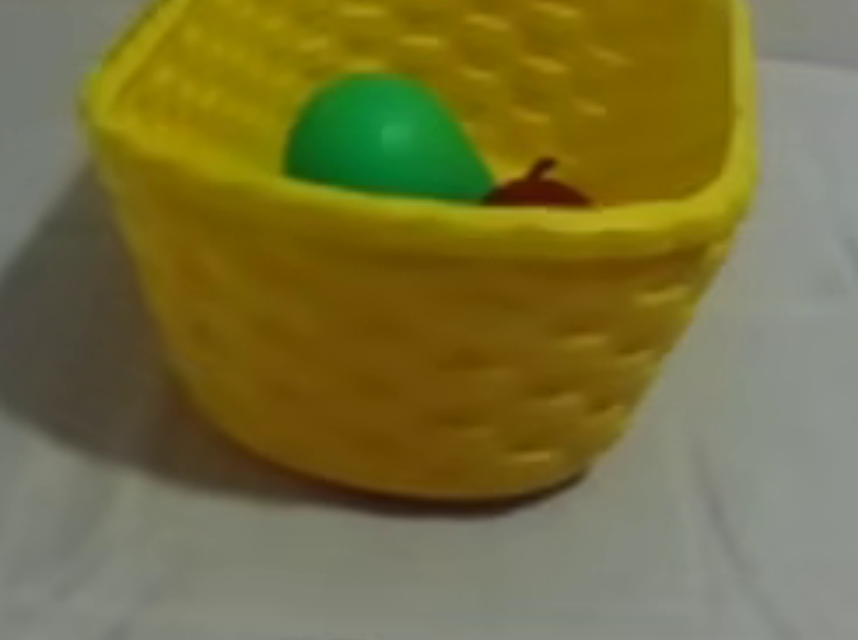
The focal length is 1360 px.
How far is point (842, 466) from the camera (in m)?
0.405
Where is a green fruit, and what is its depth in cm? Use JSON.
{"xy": [379, 138], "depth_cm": 42.7}
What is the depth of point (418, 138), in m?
0.433
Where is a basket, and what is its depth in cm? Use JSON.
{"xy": [421, 330], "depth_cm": 34.0}
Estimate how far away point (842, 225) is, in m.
0.519
